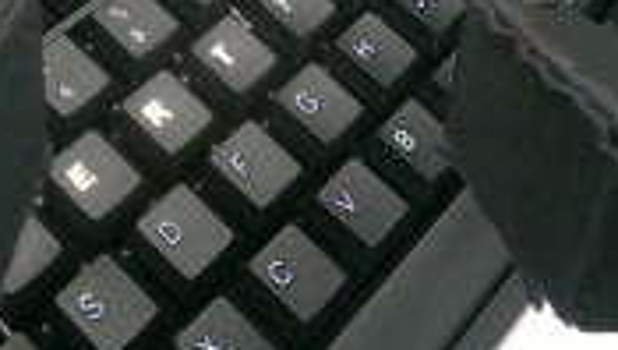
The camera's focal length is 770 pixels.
Between the surface at column 510, row 266 and the surface at column 563, row 30, what's the distance?
a: 3.1 centimeters
b: 6.9 centimeters
c: 1.4 centimeters
Answer: b
Is the surface at column 563, row 30 more in the foreground than the surface at column 150, row 68?
a: Yes
b: No
Answer: a
Is the surface at column 471, row 348 or is the surface at column 478, row 12 the farther one from the camera?
a: the surface at column 478, row 12
b: the surface at column 471, row 348
Answer: b
